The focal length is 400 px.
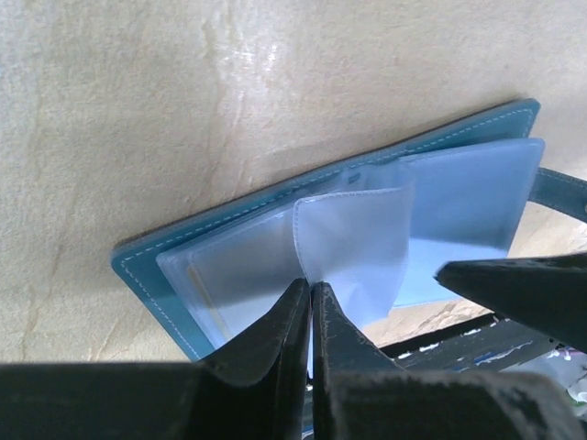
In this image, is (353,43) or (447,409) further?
(353,43)

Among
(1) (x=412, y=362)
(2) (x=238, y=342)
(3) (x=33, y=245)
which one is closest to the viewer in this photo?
(2) (x=238, y=342)

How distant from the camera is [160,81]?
0.313 ft

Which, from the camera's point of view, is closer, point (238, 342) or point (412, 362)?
point (238, 342)

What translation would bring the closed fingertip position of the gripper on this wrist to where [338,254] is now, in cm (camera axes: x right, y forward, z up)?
(1.0, 0.0, 1.3)

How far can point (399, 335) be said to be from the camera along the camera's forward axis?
0.832ft

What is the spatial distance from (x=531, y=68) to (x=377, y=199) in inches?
2.97

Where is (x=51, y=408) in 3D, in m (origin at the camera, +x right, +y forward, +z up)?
(-0.019, 0.032, -0.015)

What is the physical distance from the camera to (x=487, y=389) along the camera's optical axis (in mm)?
30

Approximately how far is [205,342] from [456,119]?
13.0 centimetres

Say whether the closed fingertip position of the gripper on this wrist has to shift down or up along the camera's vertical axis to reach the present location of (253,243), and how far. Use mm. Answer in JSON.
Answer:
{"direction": "up", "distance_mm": 18}

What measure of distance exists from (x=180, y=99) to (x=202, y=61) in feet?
0.035

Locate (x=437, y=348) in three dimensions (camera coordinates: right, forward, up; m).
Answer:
(0.110, 0.291, -0.099)

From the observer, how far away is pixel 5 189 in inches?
3.93

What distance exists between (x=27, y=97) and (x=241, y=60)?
1.82 inches

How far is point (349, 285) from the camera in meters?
0.162

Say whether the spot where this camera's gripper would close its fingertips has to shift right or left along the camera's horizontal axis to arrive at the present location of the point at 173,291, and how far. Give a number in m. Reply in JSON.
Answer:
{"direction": "left", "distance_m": 0.047}

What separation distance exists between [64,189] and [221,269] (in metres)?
0.050

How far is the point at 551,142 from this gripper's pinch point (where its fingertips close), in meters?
0.131

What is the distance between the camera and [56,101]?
91 millimetres

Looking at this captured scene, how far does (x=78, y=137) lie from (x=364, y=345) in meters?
0.082

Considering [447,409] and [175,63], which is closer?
[447,409]

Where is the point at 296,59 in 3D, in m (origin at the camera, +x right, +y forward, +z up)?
(0.001, 0.103, 0.042)

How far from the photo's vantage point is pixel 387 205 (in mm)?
140

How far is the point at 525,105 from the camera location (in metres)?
0.141

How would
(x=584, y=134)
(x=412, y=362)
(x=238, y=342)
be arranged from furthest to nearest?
(x=412, y=362), (x=584, y=134), (x=238, y=342)

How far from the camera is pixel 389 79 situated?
4.63 inches
